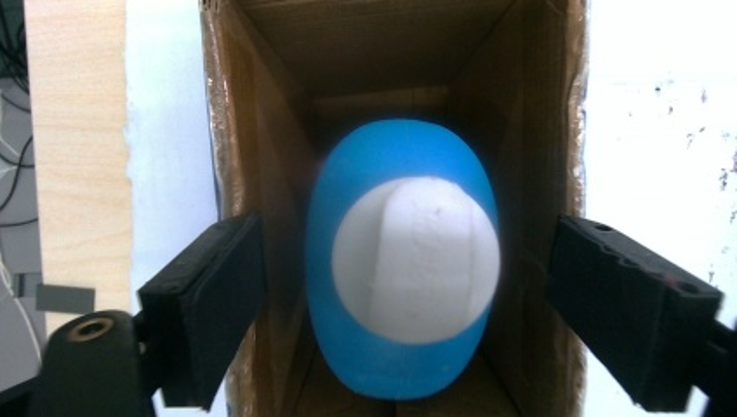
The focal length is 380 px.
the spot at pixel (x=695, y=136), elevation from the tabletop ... 0.0cm
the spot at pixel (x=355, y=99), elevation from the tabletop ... 1.8cm
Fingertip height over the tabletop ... 16.3cm
